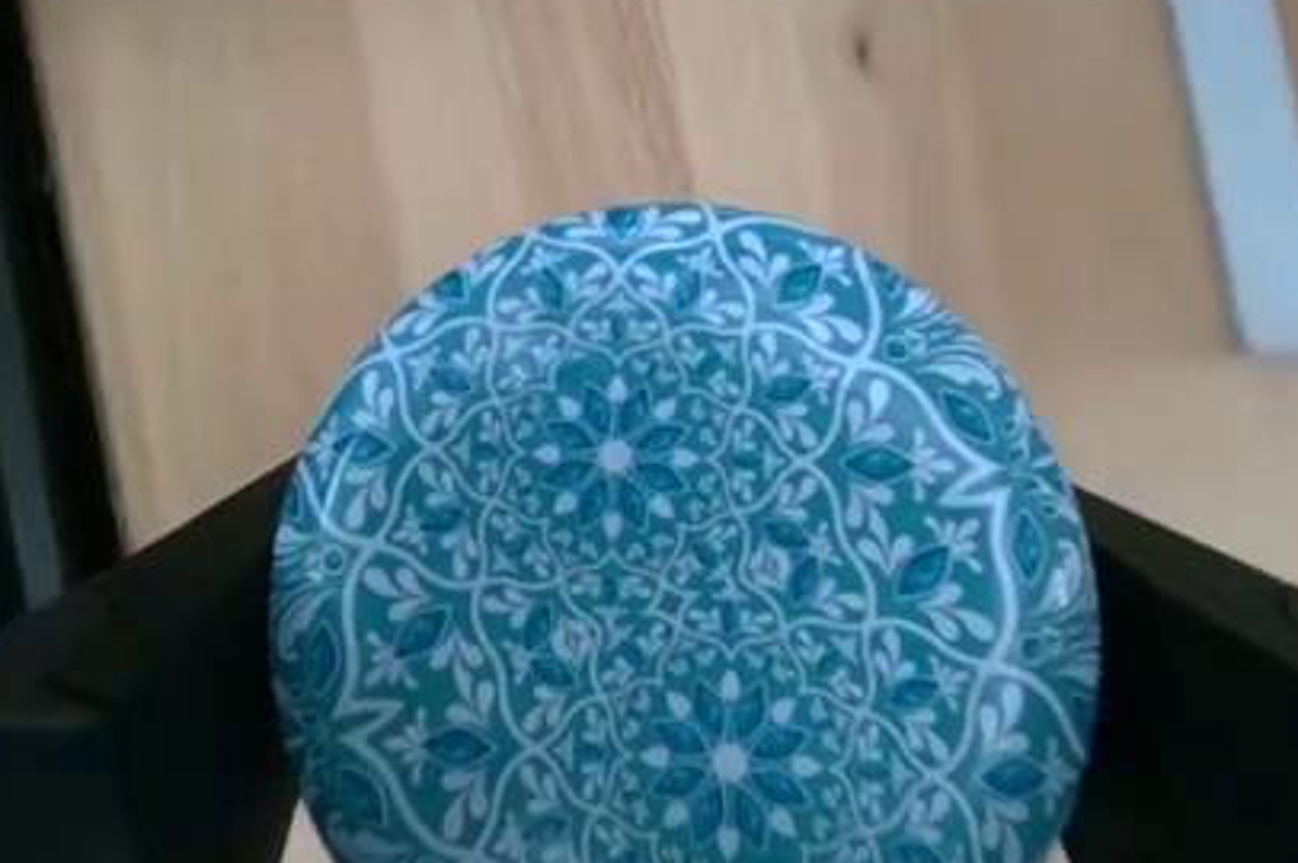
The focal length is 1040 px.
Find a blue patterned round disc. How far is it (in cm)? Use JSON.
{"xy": [688, 602], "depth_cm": 7.3}
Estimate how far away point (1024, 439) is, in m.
0.075
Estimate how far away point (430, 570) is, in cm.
7.4
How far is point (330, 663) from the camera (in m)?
0.074
